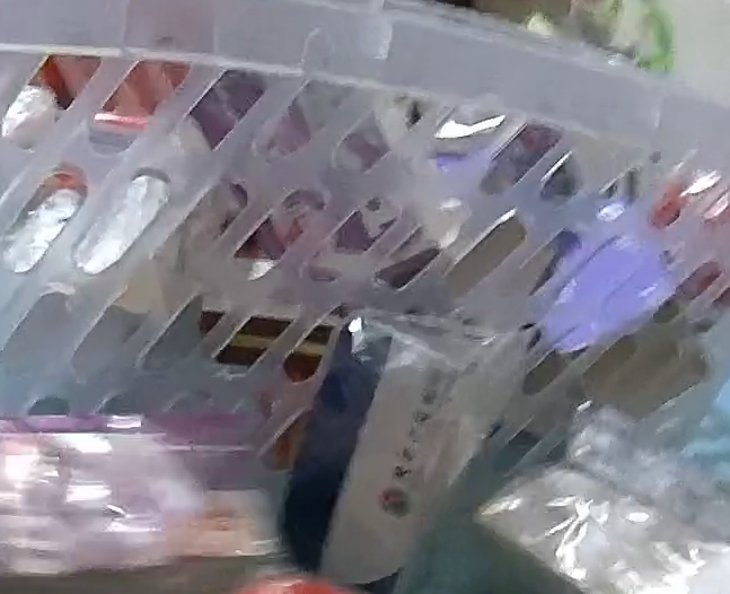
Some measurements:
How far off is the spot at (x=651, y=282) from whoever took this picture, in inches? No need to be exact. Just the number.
8

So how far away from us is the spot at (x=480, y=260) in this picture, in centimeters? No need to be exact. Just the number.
19

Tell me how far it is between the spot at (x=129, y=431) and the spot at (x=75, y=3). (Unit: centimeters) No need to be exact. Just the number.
9

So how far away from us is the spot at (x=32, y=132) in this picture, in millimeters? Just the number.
150

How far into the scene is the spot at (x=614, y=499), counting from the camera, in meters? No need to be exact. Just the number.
0.18

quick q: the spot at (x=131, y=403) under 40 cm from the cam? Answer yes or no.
yes

